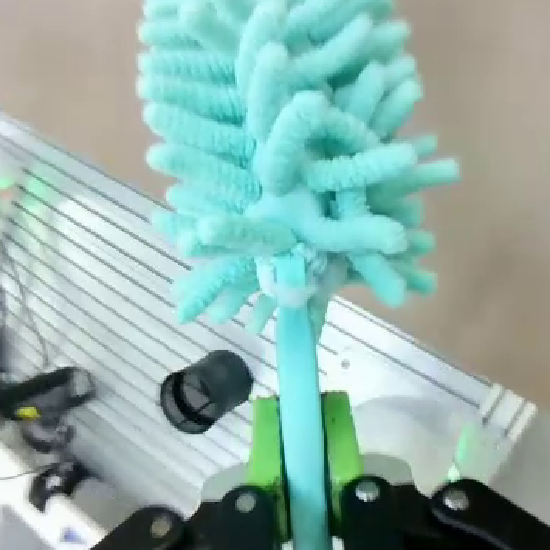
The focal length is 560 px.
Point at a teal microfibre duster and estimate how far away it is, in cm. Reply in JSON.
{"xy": [281, 84], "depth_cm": 11.0}
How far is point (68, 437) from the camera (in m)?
0.77
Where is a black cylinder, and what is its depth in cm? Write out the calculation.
Position in the image: (208, 389)
Edge pixels: (189, 368), (223, 413)
Apparent size = √((223 - 189)² + (413 - 368)²) = 56 px
Actual size ≈ 6.2 cm
Depth = focal length × actual size / apparent size = 560 × 6.2 / 56 = 62.0 cm
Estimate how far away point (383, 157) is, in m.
0.11
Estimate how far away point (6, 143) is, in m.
0.78
